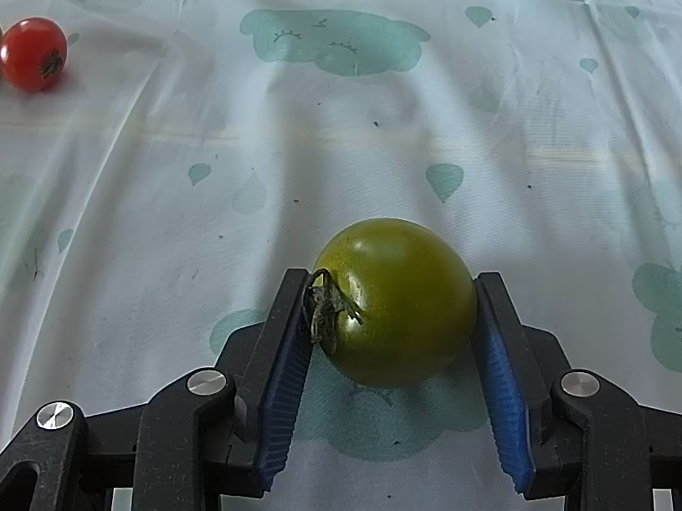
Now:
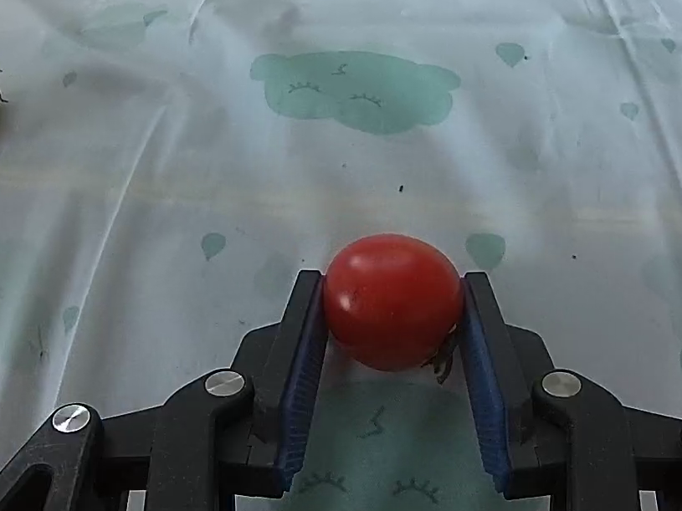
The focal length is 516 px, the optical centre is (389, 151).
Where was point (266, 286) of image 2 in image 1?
[243, 204]
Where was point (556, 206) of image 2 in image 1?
[514, 143]
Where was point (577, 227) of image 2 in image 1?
[533, 161]
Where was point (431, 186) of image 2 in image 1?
[398, 123]
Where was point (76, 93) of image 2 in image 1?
[78, 50]
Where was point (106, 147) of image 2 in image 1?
[105, 94]
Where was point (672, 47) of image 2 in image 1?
[636, 14]
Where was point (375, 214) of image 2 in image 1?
[345, 146]
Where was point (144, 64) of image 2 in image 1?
[142, 24]
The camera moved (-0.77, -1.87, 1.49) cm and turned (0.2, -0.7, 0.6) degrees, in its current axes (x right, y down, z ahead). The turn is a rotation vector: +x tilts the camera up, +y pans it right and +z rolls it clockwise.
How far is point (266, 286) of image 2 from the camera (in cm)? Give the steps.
Same point in image 1: (243, 204)
Lens distortion: small
Without the rotation = (243, 204) rotated by (-0.2, 0.7, -0.6) degrees = (250, 207)
Parallax in y = 207 - 286 = -79 px
Pixels from centre = 207 - 151 = 56 px
Depth = (focal length * move down - pixels from centre * move ahead) / parallax = (516 * (-1.87) - 56 * 1.49) / (-79) = (-964.92 - 83.44) / (-79) = -1048.36 / (-79) = 13.3 cm
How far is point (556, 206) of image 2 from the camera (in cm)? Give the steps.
Same point in image 1: (514, 143)
Lens distortion: too large to triangulate
Depth ~ 14.8 cm
